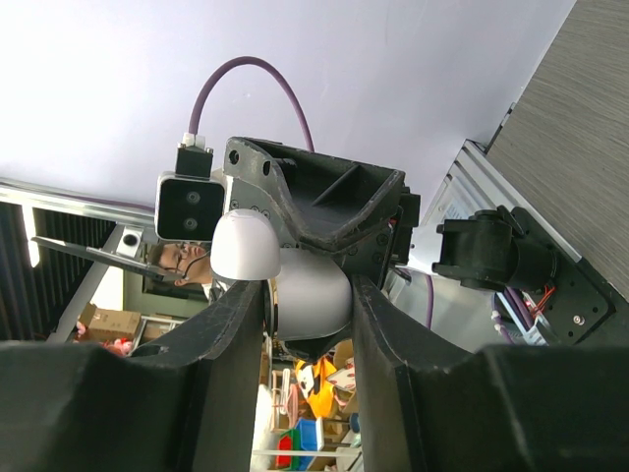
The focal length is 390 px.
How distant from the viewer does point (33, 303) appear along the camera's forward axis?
10.434 feet

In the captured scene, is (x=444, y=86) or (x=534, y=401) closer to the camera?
(x=534, y=401)

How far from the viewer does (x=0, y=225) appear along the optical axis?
272.1 centimetres

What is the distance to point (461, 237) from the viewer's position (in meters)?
0.433

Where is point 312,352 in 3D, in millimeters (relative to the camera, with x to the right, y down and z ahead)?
(-1, 40, 133)

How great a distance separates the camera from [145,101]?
630 millimetres

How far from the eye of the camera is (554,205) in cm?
48.9

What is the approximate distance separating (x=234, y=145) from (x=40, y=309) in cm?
391.5

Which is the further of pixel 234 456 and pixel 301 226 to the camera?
pixel 301 226

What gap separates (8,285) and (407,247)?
11.617 feet

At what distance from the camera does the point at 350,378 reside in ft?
7.996

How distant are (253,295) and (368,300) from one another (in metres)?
0.034

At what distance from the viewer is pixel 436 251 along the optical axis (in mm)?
450

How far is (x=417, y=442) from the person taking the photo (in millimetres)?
60

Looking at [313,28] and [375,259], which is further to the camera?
[313,28]

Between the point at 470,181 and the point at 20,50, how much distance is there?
2.449 ft

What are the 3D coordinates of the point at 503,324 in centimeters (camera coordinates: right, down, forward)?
(26.1, 12.3, 53.1)

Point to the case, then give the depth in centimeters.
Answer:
(310, 295), 12.5 centimeters
